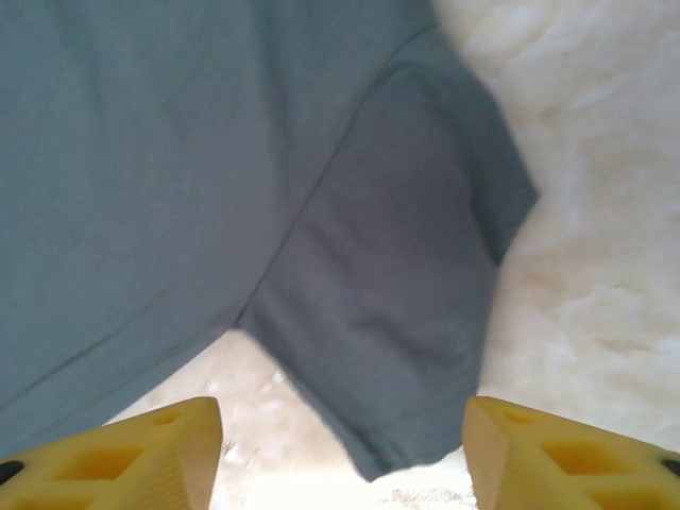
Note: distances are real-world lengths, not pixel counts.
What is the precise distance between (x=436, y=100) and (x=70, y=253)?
27.2 cm

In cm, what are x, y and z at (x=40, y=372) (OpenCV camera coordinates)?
(-21.8, 8.2, 30.2)

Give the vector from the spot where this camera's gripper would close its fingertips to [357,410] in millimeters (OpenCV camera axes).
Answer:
(9, 46, 132)

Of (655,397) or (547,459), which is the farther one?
(655,397)

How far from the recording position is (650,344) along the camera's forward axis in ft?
0.609

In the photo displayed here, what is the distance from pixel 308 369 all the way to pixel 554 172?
0.165m

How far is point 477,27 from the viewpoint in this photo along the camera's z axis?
221 mm

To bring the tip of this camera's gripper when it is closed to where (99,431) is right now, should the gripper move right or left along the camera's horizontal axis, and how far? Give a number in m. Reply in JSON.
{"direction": "left", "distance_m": 0.043}

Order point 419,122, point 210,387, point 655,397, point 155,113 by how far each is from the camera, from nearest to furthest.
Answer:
point 655,397, point 419,122, point 210,387, point 155,113

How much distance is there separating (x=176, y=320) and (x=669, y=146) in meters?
0.281

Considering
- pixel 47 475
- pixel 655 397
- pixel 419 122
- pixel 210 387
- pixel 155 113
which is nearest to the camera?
pixel 47 475

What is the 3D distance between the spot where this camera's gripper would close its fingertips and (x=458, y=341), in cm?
13.3

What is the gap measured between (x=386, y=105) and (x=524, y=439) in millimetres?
202

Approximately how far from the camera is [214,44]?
0.276 m

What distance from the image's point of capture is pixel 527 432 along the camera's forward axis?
0.237 feet

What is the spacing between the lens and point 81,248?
0.979 ft

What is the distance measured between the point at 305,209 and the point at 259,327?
0.075 m

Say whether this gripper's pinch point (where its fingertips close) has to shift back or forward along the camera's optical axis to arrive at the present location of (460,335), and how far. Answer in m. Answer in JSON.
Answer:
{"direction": "forward", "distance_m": 0.119}

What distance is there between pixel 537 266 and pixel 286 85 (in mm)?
178

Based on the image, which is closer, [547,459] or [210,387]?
[547,459]

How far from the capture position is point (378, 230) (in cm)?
23.1

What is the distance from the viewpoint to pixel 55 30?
32.7 cm

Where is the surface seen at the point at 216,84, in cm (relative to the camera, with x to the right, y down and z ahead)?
(-8.2, -11.5, 27.3)

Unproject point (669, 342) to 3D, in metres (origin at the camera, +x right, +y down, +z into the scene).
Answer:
(0.146, 0.037, 0.183)

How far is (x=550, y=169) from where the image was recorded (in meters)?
0.204

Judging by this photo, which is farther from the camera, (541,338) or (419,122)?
(419,122)

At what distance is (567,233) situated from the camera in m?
0.200
